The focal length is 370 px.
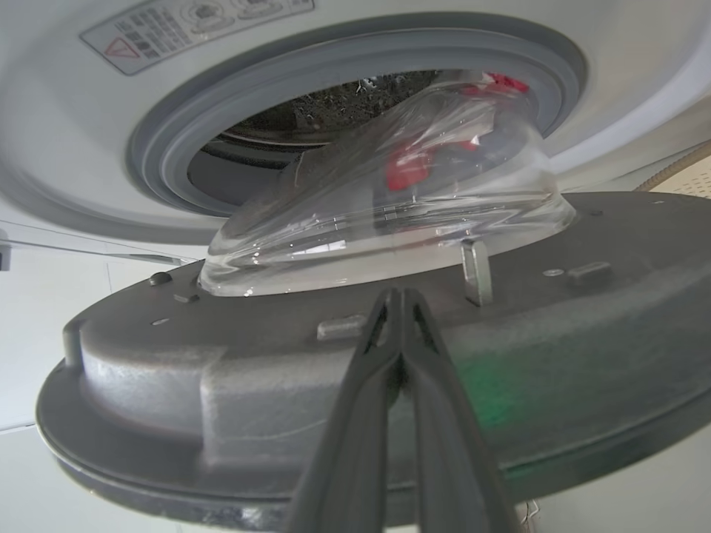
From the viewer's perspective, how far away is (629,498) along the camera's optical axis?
1.710ft

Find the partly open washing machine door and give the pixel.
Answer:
[543, 348]

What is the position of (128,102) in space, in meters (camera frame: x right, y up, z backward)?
(-0.095, 0.069, -0.163)

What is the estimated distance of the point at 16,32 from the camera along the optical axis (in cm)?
11.5

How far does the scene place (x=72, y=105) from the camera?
0.16 metres

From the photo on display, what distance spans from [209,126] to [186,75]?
0.03 meters

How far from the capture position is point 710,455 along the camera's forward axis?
396 mm

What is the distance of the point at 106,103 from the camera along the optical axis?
6.31 inches

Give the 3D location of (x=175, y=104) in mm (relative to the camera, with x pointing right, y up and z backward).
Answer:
(-79, 72, -171)

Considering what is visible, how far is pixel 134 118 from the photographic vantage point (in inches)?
6.89

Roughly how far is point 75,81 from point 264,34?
0.07 meters

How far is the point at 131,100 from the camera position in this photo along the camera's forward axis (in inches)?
6.41

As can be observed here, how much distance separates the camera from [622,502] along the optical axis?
543 millimetres
